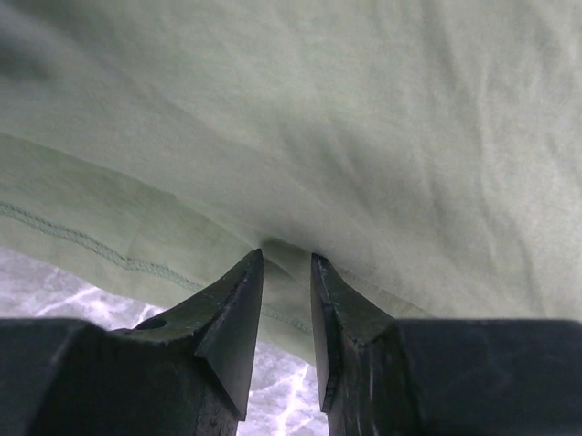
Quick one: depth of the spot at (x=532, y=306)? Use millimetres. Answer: 174
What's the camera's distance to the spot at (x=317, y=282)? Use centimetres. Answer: 11.3
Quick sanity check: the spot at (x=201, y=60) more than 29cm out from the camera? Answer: no
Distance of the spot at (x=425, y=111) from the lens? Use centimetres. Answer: 14.0
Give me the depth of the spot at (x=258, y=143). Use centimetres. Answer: 14.3
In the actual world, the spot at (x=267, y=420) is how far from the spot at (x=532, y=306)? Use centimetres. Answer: 14.9
